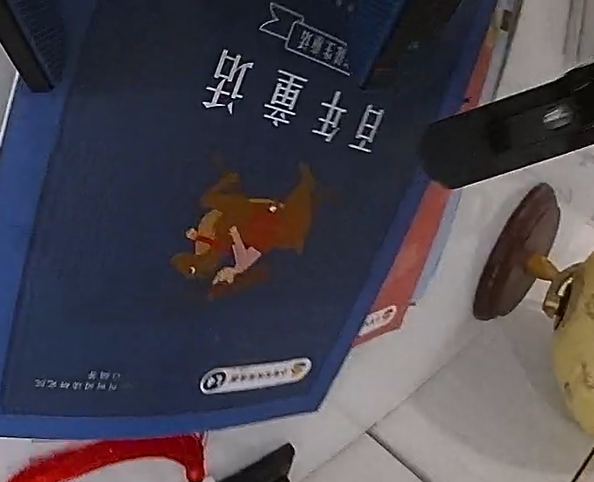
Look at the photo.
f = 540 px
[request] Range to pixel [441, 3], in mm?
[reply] Approximately 88mm
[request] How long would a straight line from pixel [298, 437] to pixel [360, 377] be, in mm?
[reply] Approximately 59mm
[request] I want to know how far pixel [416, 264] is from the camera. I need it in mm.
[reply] Approximately 270mm
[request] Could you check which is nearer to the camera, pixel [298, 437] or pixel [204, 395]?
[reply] Pixel [204, 395]
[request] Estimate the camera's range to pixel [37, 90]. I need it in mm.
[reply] Approximately 104mm
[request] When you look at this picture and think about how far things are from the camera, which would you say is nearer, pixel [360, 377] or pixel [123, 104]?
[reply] Pixel [123, 104]
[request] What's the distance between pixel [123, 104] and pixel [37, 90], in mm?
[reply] Approximately 23mm
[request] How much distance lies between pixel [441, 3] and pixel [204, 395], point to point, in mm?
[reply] Approximately 158mm
